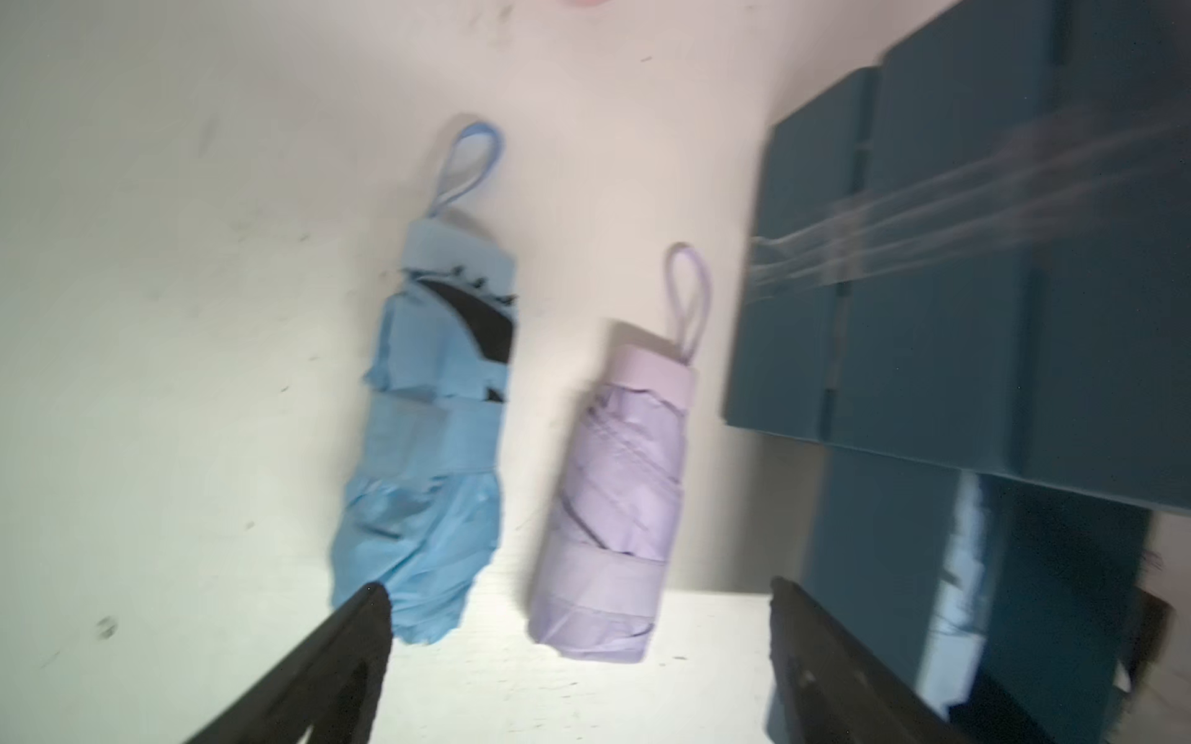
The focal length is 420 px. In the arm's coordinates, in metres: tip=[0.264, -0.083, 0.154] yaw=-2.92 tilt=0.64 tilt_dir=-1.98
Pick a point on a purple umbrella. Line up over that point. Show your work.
Purple umbrella: at (614, 518)
Going straight down, the gripper lands at: (494, 489)
Error right in the image: about 0.062 m
Error up in the image: about -0.020 m
Image right, in the arm's axes = (cos(yaw), sin(yaw)) = (cos(-2.92), sin(-2.92)) = (-0.976, -0.220)
Image up, in the arm's axes = (-sin(yaw), cos(yaw)) = (0.220, -0.976)
Move = error right * image right + error up * image up = 0.062 * (-0.976, -0.220) + (-0.020) * (0.220, -0.976) = (-0.065, 0.006) m
Goal = tip + move = (0.264, -0.083) + (-0.065, 0.006) = (0.199, -0.077) m
Length of the move = sqrt((-0.065)^2 + 0.006^2) = 0.065 m
Lined up to begin with (within 0.02 m)? 0.065 >= 0.02, so no
